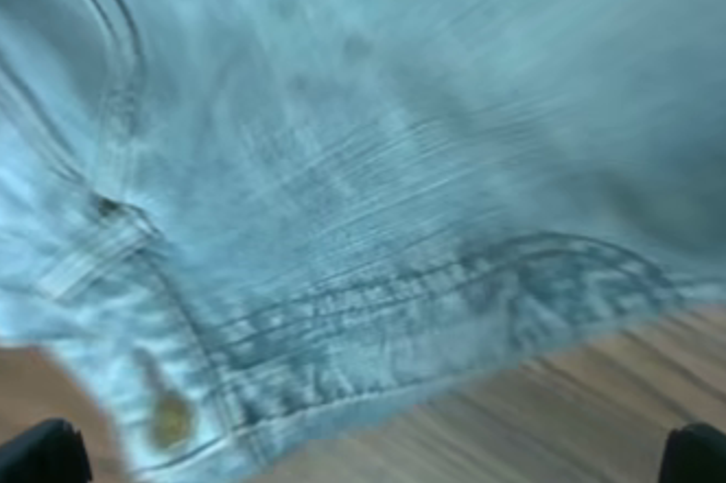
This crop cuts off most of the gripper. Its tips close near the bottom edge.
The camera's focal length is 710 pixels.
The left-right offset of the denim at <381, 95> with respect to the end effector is 0.2 centimetres to the right.
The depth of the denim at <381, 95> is 23.8 centimetres.
